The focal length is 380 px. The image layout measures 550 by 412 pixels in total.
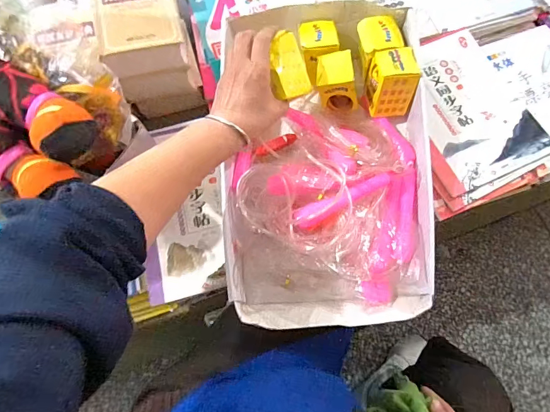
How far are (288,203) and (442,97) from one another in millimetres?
308

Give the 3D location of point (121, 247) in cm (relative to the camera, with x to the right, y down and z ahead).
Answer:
(-12.2, 3.3, 32.3)

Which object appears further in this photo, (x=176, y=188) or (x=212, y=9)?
(x=212, y=9)

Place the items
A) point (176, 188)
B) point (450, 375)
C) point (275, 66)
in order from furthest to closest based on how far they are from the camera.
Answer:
point (450, 375) > point (275, 66) > point (176, 188)

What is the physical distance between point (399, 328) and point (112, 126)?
856 mm

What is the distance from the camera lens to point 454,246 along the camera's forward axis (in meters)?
1.06

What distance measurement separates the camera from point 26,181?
40.4 centimetres

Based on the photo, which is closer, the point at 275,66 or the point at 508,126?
the point at 275,66

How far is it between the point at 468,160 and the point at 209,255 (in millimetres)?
392

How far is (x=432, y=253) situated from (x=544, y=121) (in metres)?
0.33

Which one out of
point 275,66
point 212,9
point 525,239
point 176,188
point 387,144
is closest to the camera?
point 176,188

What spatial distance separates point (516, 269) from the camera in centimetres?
102.0

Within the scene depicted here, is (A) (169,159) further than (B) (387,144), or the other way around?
(B) (387,144)

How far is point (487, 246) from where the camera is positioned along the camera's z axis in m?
1.05

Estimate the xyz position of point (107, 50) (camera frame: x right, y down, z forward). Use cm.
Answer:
(-21.5, -20.5, 51.3)

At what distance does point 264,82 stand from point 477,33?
1.424 feet

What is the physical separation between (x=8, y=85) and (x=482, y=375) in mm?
731

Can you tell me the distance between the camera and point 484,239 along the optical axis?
1.05 metres

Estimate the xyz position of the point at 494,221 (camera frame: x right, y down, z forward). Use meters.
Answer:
(0.652, 0.044, 1.060)

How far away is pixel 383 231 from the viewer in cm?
47.7

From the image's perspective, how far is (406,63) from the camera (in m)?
0.47

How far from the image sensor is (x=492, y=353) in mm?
963

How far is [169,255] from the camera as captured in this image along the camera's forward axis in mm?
532
